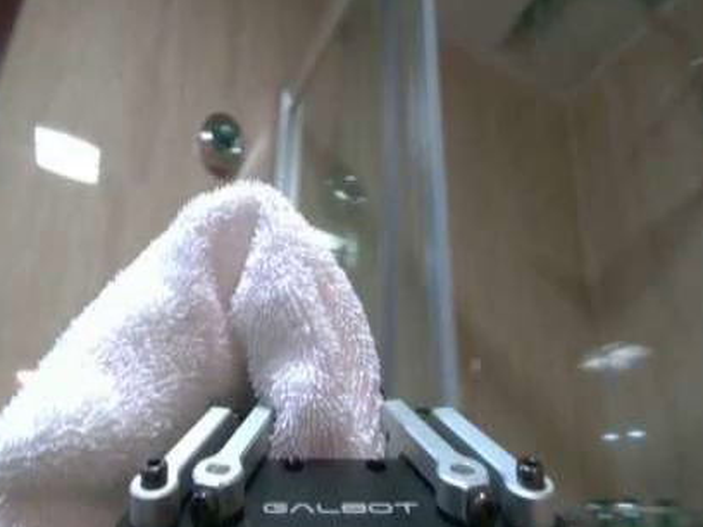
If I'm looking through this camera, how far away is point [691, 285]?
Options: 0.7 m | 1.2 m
1.2 m

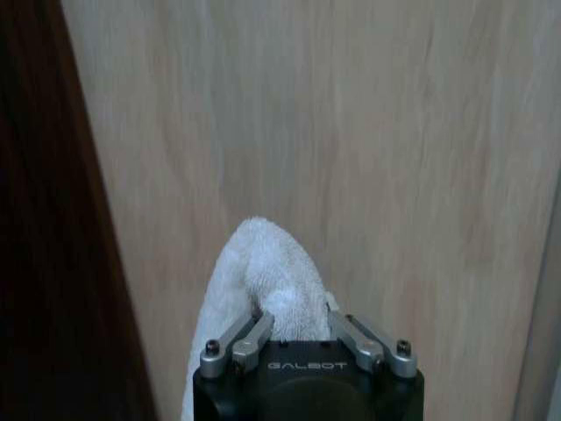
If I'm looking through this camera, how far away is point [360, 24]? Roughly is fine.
0.2 m

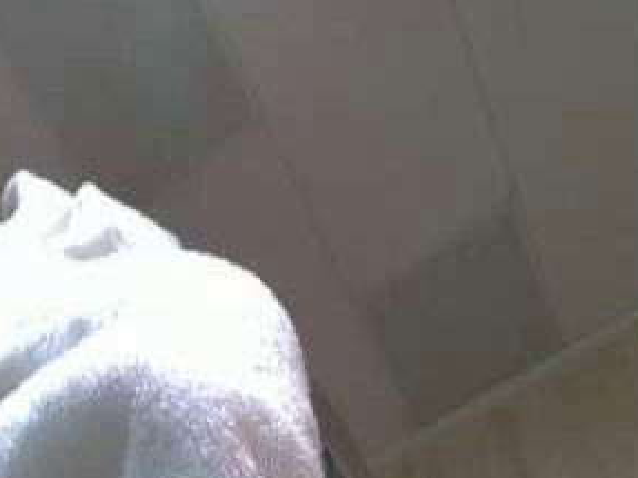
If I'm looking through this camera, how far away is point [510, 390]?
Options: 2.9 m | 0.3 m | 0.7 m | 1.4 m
1.4 m

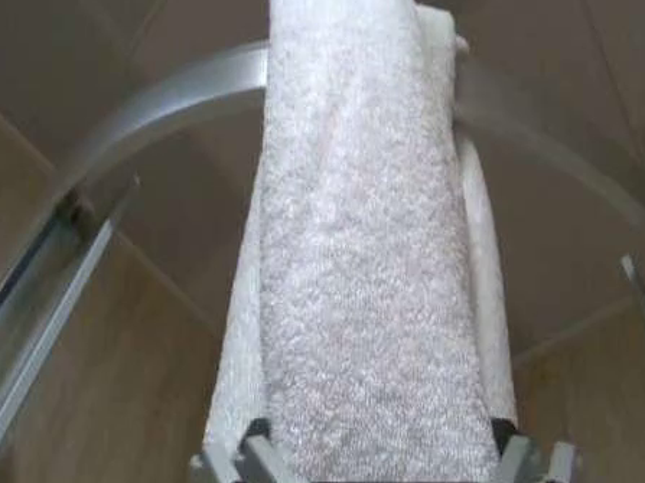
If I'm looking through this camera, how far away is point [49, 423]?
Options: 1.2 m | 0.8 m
0.8 m

